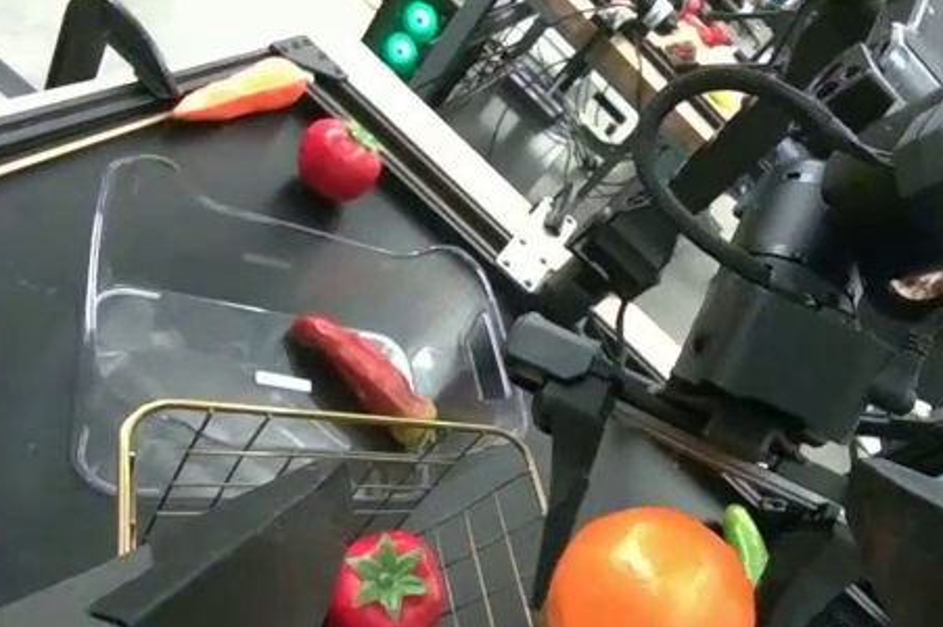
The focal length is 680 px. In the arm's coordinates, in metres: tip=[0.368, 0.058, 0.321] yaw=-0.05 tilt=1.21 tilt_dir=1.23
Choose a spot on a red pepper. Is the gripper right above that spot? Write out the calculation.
Red pepper: at (358, 370)
Spot straight below the gripper: below the image
Gap right in the image ≈ 0.037 m
Gap up in the image ≈ 0.278 m
Image right, in the arm's axes = (cos(yaw), sin(yaw)) = (cos(-0.05), sin(-0.05)) = (0.999, -0.050)
Image up, in the arm's axes = (-sin(yaw), cos(yaw)) = (0.050, 0.999)
Move = gap right × image right + gap up × image up = 0.037 × (0.999, -0.050) + 0.278 × (0.050, 0.999) = (0.051, 0.276) m
Target = tip + move = (0.368, 0.058) + (0.051, 0.276) = (0.419, 0.334) m
Distance to move = √(0.051² + 0.276²) = 0.281 m
Lined up (within 0.02 m)? 0.281 ≥ 0.02, so no
